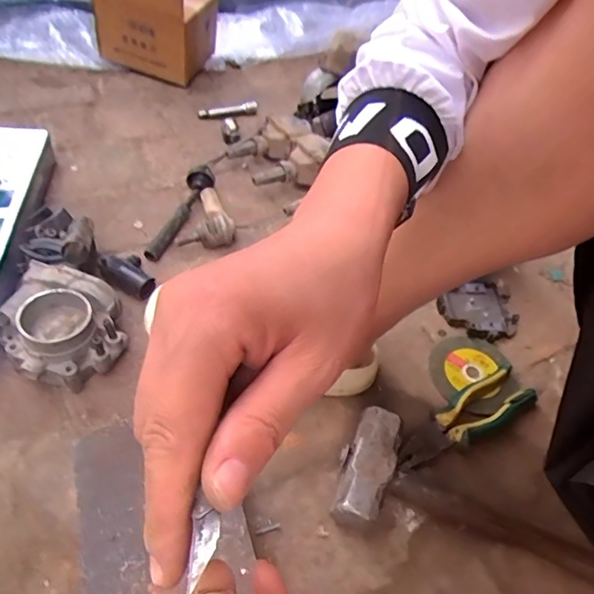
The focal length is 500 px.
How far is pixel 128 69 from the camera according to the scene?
35.84 inches

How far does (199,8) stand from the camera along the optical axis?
0.891m

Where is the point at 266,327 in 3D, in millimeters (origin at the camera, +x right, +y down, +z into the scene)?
(-10, 10, 167)

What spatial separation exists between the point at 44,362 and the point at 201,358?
1.223 ft

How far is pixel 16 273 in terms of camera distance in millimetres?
526

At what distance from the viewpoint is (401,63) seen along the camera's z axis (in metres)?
0.279

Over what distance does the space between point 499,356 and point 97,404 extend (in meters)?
0.465

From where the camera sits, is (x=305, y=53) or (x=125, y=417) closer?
(x=125, y=417)

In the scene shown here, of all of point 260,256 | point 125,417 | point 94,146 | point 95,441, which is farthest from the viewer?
point 94,146

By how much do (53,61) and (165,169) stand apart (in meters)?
0.321

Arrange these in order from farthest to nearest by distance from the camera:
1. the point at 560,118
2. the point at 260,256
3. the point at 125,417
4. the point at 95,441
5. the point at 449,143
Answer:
the point at 125,417 → the point at 95,441 → the point at 449,143 → the point at 560,118 → the point at 260,256

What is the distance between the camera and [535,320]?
66.7 centimetres

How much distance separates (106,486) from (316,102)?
68.1cm

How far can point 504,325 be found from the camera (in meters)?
0.632

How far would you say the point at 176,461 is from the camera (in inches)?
5.95

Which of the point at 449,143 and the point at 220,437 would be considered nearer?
the point at 220,437

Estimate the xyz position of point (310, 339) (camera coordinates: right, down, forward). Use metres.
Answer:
(0.005, 0.015, 0.175)

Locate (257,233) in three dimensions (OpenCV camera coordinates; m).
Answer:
(-0.057, -0.092, 0.717)

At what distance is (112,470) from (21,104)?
2.108 ft

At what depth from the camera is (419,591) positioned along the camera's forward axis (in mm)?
428

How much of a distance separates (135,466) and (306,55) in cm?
99.9

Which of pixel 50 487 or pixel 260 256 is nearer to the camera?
pixel 260 256

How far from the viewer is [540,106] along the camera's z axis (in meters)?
0.252
